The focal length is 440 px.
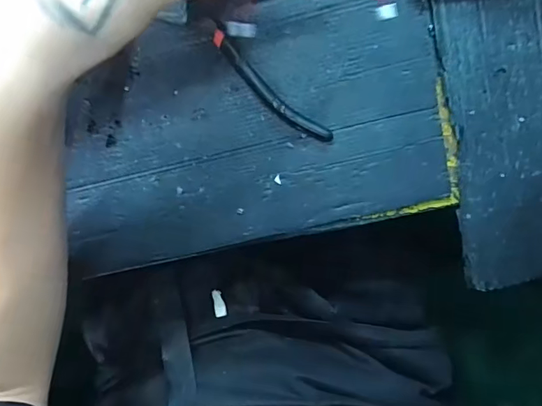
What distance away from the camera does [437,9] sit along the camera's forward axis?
30.5cm

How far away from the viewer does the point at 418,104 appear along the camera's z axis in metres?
0.316

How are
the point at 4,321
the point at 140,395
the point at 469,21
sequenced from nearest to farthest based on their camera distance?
the point at 4,321 → the point at 469,21 → the point at 140,395

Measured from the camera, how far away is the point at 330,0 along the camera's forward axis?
0.307 metres

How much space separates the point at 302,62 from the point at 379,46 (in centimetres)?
5.4

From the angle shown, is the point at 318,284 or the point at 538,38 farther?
the point at 318,284

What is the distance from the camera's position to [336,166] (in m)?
0.319

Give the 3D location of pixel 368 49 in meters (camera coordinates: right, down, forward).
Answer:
(0.067, -0.106, 0.310)

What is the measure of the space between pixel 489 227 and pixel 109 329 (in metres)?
0.350

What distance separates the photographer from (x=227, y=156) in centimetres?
32.2

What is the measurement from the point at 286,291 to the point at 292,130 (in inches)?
5.87

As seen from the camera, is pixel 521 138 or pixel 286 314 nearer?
pixel 521 138

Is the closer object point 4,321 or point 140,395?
point 4,321

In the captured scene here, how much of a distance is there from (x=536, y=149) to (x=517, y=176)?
0.070 ft

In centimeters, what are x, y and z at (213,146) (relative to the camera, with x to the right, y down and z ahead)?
(-4.2, -4.1, 32.1)

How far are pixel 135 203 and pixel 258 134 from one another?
0.343 ft

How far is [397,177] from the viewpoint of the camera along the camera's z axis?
321mm

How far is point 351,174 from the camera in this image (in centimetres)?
31.9

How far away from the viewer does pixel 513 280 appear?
33.5 cm

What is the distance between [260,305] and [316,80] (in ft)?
0.680

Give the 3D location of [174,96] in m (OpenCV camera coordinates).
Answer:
(-0.069, -0.077, 0.315)

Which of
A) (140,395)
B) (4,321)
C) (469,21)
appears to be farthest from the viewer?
(140,395)

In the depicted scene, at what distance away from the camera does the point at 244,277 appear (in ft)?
1.335
